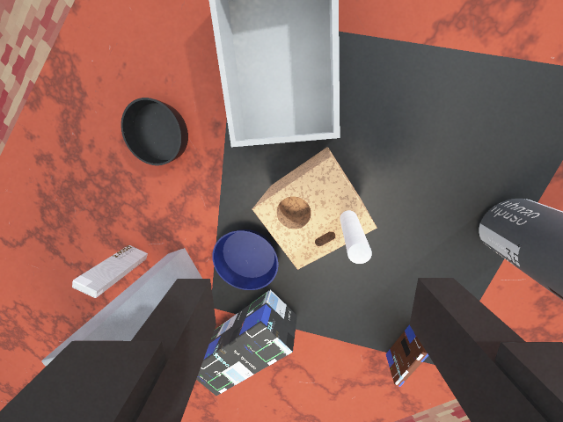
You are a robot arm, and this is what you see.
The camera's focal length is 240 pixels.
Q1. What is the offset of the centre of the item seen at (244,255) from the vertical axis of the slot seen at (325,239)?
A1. approx. 10 centimeters

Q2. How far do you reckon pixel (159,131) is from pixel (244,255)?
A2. approx. 16 centimeters

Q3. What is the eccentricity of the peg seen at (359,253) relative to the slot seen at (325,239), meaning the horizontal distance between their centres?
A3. approx. 2 centimeters

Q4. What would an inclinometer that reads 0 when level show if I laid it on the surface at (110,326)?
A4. approx. 90°

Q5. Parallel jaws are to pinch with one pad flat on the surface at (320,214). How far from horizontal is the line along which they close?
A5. approx. 90°

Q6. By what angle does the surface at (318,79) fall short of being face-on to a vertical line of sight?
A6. approx. 0°

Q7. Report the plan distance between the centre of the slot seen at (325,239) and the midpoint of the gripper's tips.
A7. approx. 1 centimeter

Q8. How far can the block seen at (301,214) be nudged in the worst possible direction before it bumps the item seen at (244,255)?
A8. approx. 3 centimeters

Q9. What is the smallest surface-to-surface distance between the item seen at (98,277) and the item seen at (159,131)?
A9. approx. 12 centimeters

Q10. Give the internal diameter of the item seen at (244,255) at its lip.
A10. approx. 7 centimeters

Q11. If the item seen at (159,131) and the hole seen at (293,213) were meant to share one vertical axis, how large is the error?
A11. approx. 15 centimeters

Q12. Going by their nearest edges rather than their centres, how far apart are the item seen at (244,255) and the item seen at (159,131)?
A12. approx. 9 centimeters

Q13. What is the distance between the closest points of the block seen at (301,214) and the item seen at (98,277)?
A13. approx. 18 centimeters

